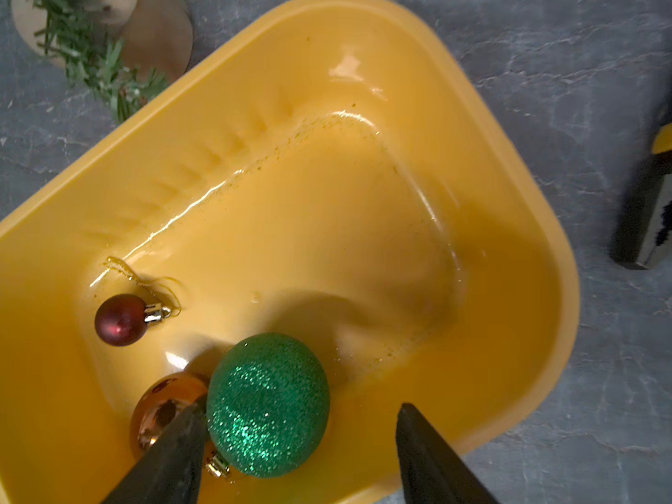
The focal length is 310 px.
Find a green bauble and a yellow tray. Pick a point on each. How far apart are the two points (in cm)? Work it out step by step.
Green bauble: pixel (269, 393), depth ≈ 13.2 cm
Yellow tray: pixel (319, 183), depth ≈ 17.9 cm
Gap across the image ≈ 9.5 cm
Depth gap = 17.9 − 13.2 = 4.7 cm
Distance = √(gap across the image² + depth gap²) = √(9.5² + 4.7²) = 10.6 cm
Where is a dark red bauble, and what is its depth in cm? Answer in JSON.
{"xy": [120, 325], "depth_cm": 17.5}
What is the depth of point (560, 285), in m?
0.101
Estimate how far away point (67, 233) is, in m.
0.162
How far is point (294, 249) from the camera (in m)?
0.181
